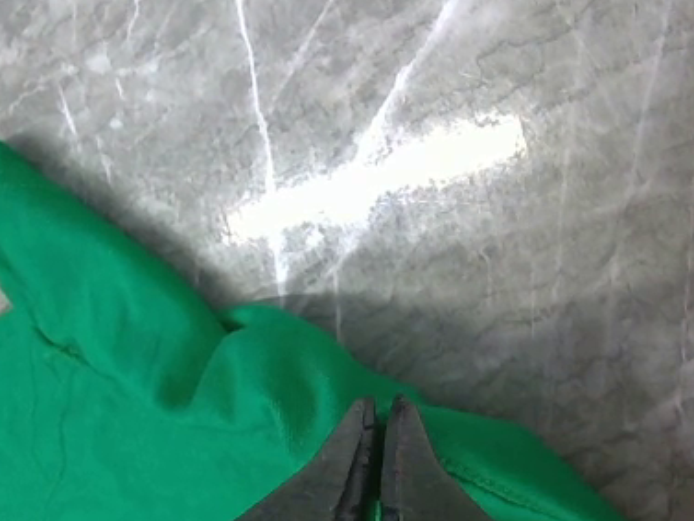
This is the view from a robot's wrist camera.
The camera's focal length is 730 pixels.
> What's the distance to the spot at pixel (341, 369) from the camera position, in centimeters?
21.0 centimeters
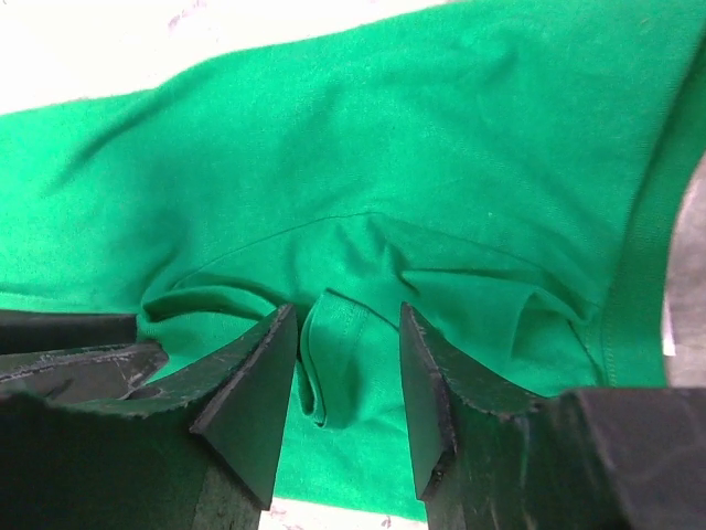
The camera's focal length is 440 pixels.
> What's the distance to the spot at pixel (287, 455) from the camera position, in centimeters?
23.1 centimeters
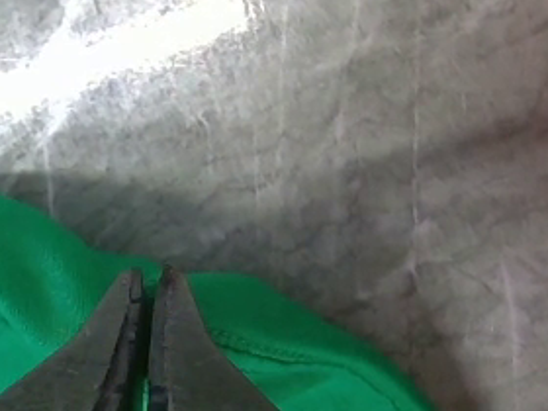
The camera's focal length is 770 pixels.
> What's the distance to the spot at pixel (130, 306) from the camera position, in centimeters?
12.1 centimeters
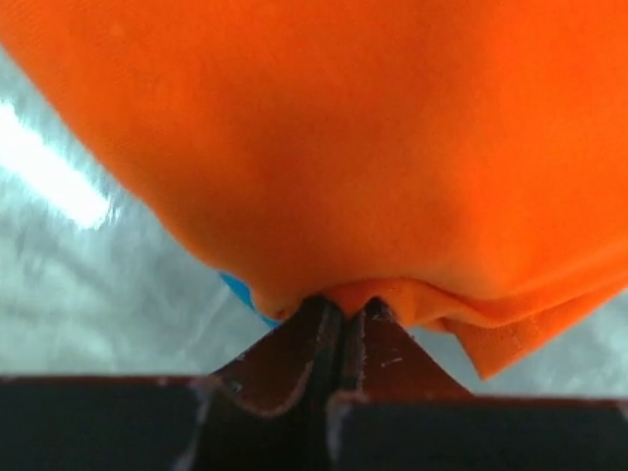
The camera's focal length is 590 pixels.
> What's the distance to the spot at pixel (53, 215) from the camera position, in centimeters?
14.3 centimeters
